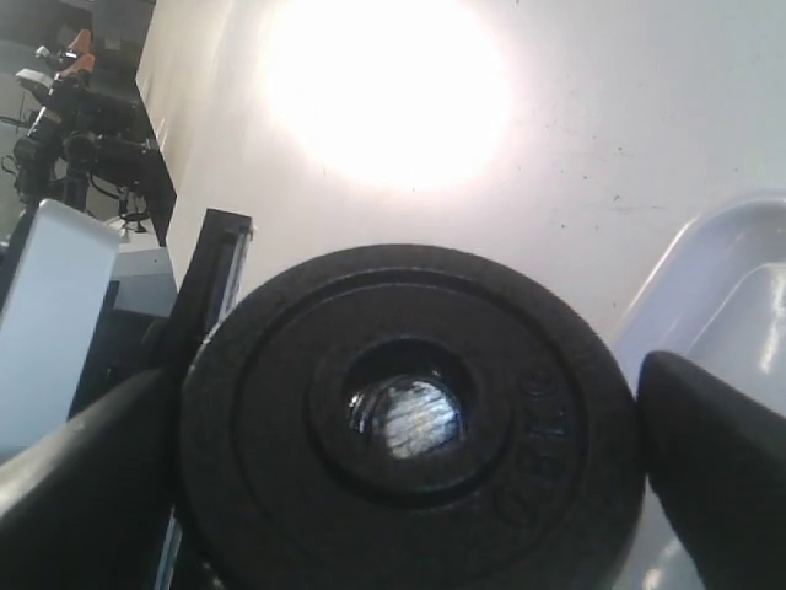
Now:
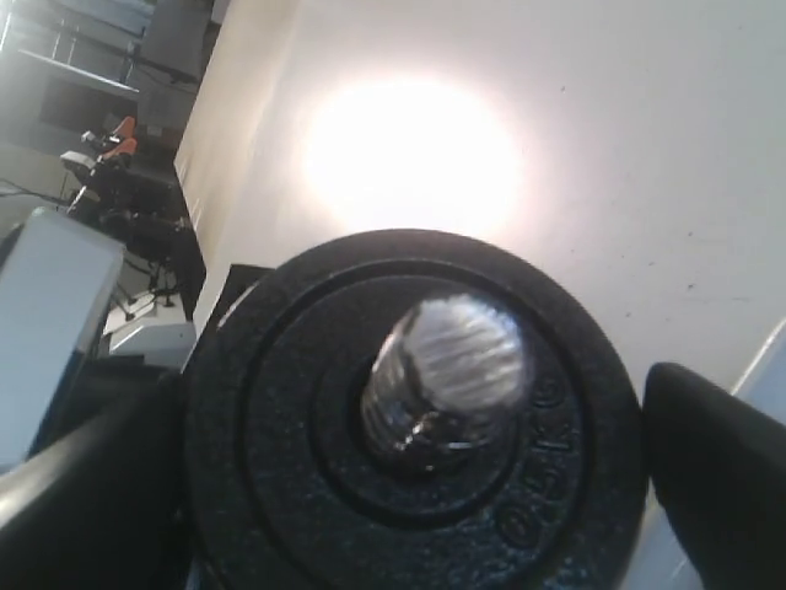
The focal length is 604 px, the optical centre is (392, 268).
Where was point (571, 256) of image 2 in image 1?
[514, 173]
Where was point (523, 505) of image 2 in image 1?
on the gripper
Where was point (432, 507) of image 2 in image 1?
on the gripper
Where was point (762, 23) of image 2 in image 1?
out of view
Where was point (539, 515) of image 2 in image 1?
on the gripper
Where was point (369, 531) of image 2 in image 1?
on the gripper
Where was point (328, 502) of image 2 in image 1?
on the gripper
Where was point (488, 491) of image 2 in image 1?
on the gripper
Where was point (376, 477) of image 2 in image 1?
on the gripper
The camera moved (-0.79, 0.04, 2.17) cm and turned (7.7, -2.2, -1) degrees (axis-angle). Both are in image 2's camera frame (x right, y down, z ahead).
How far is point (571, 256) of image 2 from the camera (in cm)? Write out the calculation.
Match in image 1: (514, 173)
Lens distortion: small
Without the rotation = (514, 173) rotated by (-7.7, 2.2, 1) degrees = (538, 257)
Parallax in x = 538 - 571 = -33 px
Pixels from centre = 538 - 392 = 146 px
Depth = (focal length * move right - pixels from centre * move ahead) / parallax = (604 * (-0.79) - 146 * 2.17) / (-33) = (-477.16 - 316.82) / (-33) = -793.98 / (-33) = 24.1 cm
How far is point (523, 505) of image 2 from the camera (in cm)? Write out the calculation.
Match in image 1: it moves with the camera, so can't triangulate
Estimated depth ~ 8.5 cm
